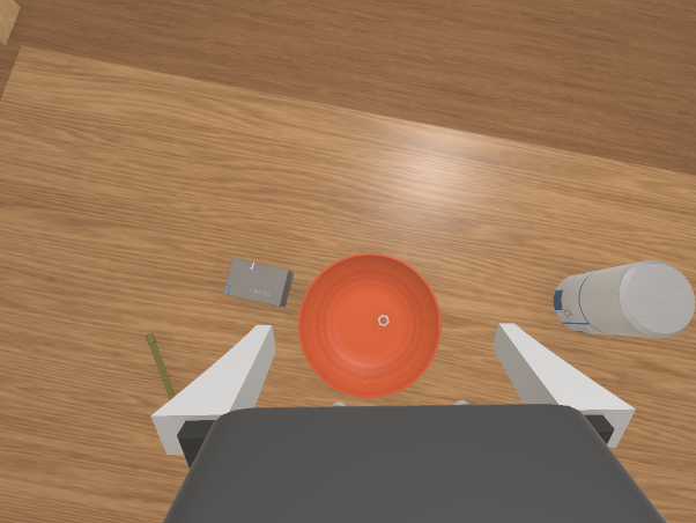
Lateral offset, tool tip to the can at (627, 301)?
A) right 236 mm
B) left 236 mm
A)
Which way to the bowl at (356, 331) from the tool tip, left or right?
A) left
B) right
A)
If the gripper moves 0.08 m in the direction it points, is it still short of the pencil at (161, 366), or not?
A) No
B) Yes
B)
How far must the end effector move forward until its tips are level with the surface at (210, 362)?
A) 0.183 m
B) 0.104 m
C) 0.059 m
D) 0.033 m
A)
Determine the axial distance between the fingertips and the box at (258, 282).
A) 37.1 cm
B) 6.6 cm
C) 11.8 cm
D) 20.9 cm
D)
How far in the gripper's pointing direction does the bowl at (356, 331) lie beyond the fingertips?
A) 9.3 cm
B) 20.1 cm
B)
